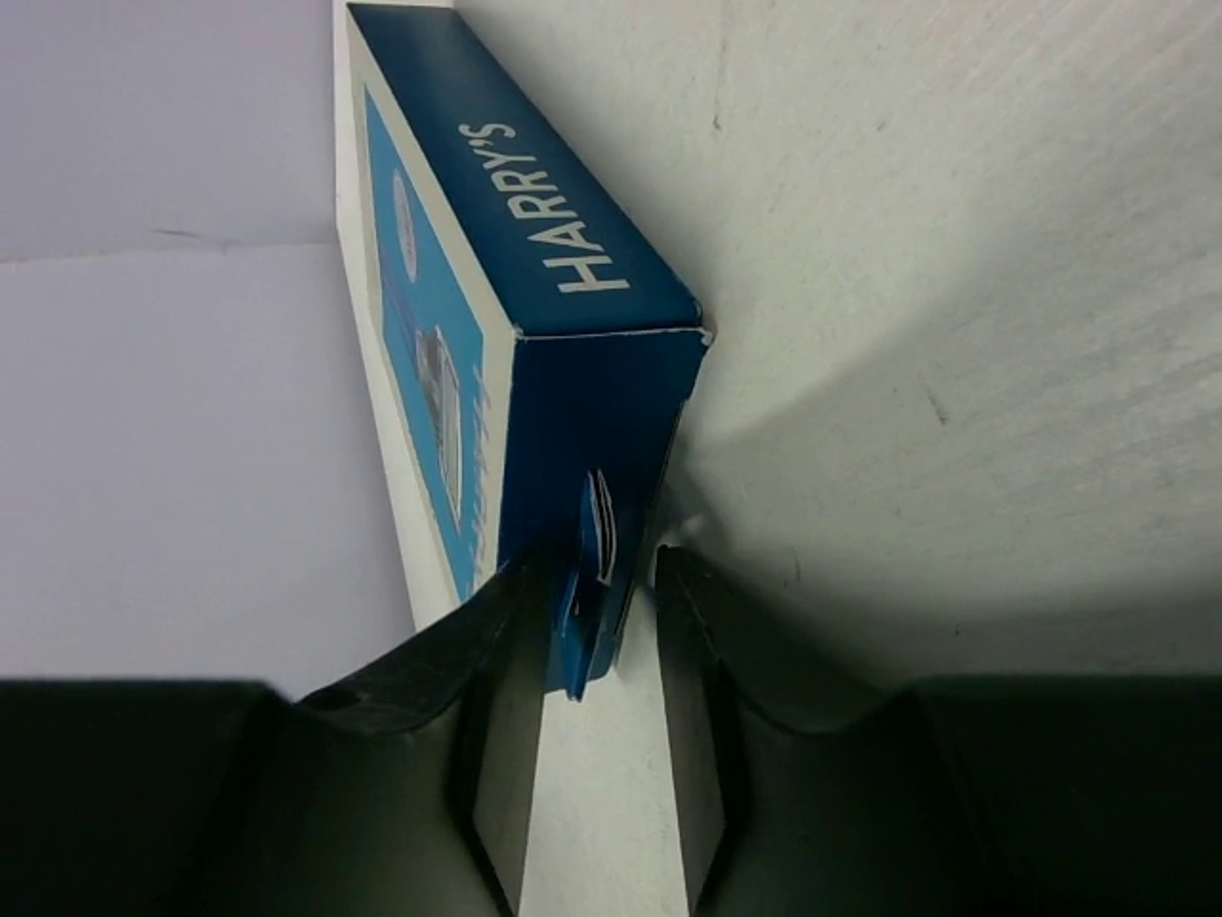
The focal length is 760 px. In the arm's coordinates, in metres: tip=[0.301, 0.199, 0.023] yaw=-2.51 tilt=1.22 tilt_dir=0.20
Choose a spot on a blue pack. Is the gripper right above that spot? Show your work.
Blue pack: pixel (545, 342)
Spot straight below the gripper: (594, 550)
Error right in the picture ≈ 0.011 m, after correcting for the viewing angle (in raw pixels, the point is left of the landing spot)
Error up in the picture ≈ 0.048 m
Picture right, in the arm's axes = (cos(yaw), sin(yaw)) = (cos(-2.51), sin(-2.51)) = (-0.807, -0.590)
Picture up, in the arm's axes = (-sin(yaw), cos(yaw)) = (0.590, -0.807)
Move = error right × picture right + error up × picture up = 0.011 × (-0.807, -0.590) + 0.048 × (0.590, -0.807) = (0.019, -0.045) m
New position = tip + move = (0.301, 0.199) + (0.019, -0.045) = (0.320, 0.154) m
Distance to move = √(0.019² + (-0.045)²) = 0.049 m
Lined up (within 0.02 m)? 0.049 ≥ 0.02, so no
